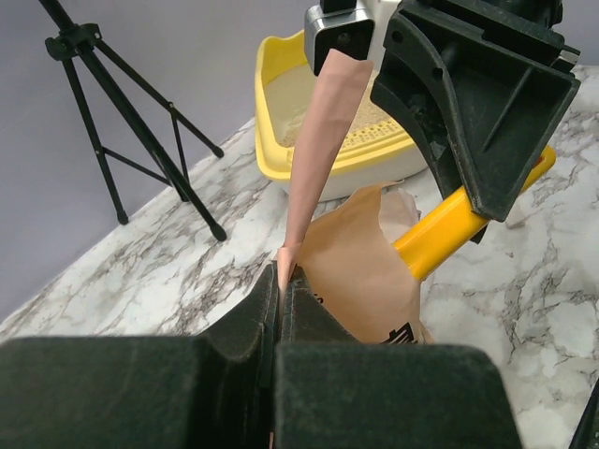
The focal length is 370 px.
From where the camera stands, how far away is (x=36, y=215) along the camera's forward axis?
1.954ft

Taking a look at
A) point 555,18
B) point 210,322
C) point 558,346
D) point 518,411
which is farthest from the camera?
point 210,322

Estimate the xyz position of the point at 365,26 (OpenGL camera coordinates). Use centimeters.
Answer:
(4.1, 13.0, -23.4)

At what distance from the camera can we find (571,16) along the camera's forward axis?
59.9 cm

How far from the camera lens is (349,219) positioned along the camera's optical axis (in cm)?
16.0

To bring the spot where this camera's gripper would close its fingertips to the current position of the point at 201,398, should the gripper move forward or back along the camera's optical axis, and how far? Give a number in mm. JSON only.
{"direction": "back", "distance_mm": 108}

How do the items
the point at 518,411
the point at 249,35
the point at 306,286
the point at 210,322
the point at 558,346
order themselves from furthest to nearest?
the point at 249,35 > the point at 210,322 > the point at 558,346 > the point at 518,411 > the point at 306,286

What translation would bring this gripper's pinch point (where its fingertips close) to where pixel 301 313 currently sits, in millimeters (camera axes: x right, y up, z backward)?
(6, -3, 54)

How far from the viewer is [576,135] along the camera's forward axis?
49.8 cm

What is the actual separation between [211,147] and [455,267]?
503 millimetres

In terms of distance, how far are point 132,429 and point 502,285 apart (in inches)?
16.76

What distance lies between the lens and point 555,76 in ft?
0.58

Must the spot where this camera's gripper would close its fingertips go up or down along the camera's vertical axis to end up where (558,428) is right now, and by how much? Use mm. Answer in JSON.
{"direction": "down", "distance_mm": 143}

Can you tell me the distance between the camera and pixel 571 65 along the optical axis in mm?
182

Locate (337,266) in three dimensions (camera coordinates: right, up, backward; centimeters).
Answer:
(1.5, -1.6, -15.9)

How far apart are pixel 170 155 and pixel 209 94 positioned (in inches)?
5.78

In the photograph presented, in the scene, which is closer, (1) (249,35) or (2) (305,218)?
(2) (305,218)

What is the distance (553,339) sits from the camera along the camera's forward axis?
13.29 inches

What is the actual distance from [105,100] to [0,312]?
0.40m

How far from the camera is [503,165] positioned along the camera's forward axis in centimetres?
17.7

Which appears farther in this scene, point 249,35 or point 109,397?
point 249,35

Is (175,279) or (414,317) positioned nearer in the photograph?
(414,317)

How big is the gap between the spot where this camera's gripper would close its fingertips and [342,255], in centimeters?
2.7

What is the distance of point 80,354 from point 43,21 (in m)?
0.67

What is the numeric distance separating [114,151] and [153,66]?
0.541 ft

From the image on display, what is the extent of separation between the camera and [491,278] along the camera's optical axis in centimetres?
39.6

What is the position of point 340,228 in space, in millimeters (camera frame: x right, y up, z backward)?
(16, 0, -159)
